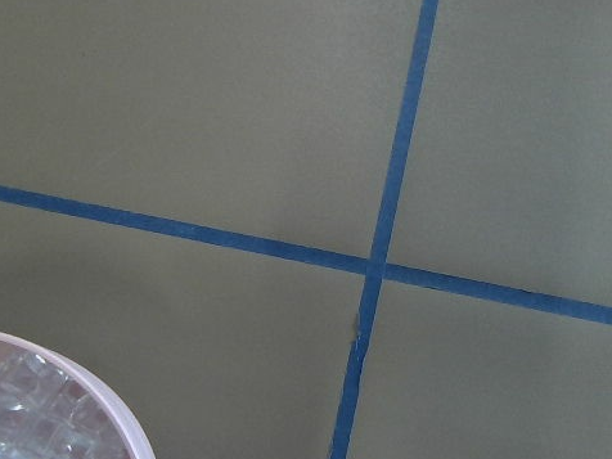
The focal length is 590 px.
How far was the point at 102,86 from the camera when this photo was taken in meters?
0.398

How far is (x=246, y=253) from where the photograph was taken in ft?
1.215

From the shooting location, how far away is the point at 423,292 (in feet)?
1.172

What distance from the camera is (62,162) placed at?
391 millimetres

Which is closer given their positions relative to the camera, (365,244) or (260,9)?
(365,244)

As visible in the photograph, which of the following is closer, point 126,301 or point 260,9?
point 126,301

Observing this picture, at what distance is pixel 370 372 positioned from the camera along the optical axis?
1.154ft

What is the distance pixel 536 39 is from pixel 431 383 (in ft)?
0.739

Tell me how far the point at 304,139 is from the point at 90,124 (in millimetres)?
142

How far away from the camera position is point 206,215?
1.236 feet

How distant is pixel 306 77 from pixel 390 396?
20.7 centimetres

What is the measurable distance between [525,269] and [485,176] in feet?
0.200

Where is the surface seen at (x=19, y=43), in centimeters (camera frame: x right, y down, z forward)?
(-19.5, -12.7, 40.9)

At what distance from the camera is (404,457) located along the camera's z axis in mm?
342

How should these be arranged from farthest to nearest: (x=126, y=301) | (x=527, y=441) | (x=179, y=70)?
(x=179, y=70)
(x=126, y=301)
(x=527, y=441)

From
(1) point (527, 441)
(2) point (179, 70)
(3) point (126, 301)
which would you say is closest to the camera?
(1) point (527, 441)

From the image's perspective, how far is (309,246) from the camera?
368mm

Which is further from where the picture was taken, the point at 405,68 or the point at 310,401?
the point at 405,68

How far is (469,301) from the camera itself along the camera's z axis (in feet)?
1.162

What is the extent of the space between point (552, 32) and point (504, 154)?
86 millimetres

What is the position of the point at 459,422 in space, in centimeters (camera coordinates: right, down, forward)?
(9.0, 11.2, 34.3)

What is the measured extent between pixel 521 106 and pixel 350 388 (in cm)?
20.4

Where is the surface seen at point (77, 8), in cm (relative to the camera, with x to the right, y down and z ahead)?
(-15.5, -15.0, 41.0)
